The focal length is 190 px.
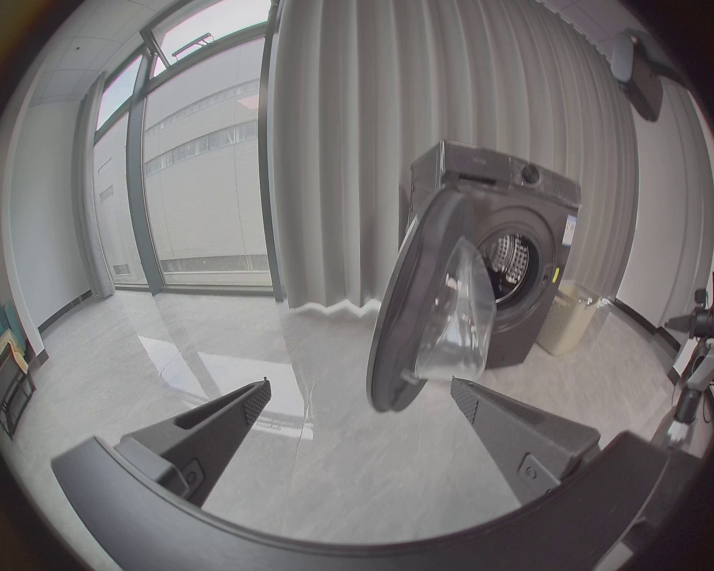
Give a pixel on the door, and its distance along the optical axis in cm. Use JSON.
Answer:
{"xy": [406, 313], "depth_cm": 21.0}

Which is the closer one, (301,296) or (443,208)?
(443,208)

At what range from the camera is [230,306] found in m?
1.278

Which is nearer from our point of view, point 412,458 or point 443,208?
point 443,208

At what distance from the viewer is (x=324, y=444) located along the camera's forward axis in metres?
0.496

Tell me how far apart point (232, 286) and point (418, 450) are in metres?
1.670

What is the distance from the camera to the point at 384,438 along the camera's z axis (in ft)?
1.697

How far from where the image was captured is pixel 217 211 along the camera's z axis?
1172 millimetres

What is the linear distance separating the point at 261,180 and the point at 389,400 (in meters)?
1.236

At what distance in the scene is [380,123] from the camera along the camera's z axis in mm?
797

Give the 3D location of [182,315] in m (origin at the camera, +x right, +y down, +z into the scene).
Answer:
(-1.290, 0.233, 1.113)

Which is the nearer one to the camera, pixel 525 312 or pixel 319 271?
pixel 525 312

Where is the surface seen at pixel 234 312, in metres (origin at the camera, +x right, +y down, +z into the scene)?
(-0.850, 0.194, 1.206)

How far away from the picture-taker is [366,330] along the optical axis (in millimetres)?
1062

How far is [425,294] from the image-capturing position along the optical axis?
8.19 inches

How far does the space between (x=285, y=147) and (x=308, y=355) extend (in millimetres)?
1059

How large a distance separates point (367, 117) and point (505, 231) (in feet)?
2.738

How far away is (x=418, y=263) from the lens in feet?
0.692
